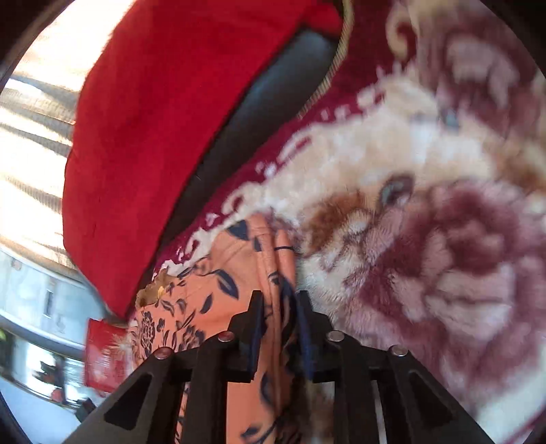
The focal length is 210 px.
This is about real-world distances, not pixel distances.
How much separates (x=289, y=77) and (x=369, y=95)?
6.02 inches

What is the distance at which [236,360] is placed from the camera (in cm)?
7.1

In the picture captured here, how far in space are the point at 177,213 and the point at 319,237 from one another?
36.9 centimetres

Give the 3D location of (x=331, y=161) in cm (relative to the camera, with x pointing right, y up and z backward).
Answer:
(4.5, 6.4, -15.8)

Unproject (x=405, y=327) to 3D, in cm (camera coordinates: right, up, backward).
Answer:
(6.2, -4.2, -8.1)

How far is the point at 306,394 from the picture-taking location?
0.328 feet

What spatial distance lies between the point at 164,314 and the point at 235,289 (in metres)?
0.145

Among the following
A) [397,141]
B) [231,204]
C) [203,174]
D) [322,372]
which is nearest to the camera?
[322,372]

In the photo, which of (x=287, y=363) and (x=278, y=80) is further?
(x=278, y=80)

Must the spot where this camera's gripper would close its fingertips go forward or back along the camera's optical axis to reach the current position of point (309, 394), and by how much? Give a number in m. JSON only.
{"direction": "back", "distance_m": 0.031}

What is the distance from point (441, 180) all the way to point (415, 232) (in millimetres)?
38

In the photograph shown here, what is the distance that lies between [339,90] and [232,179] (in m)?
0.192

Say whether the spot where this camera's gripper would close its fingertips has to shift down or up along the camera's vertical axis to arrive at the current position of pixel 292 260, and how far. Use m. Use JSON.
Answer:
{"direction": "up", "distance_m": 0.023}

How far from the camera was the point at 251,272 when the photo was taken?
145mm

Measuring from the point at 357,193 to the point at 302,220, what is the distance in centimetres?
4.5

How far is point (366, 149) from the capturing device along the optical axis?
0.456 feet

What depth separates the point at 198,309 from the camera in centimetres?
17.4

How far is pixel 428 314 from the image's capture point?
7.6cm

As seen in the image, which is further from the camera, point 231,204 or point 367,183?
point 231,204

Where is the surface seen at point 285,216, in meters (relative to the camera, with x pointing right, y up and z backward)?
(0.007, 0.019, -0.170)

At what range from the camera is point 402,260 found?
0.095 meters

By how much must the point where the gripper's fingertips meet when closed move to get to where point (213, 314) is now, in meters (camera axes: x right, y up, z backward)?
(-0.052, -0.023, -0.027)

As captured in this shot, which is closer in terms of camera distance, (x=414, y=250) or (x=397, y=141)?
(x=414, y=250)

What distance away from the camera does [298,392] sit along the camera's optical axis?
4.08 inches

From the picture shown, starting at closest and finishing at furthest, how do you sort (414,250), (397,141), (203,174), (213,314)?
(414,250)
(397,141)
(213,314)
(203,174)

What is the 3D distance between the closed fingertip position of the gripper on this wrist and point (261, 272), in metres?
0.020

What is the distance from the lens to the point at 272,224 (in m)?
0.179
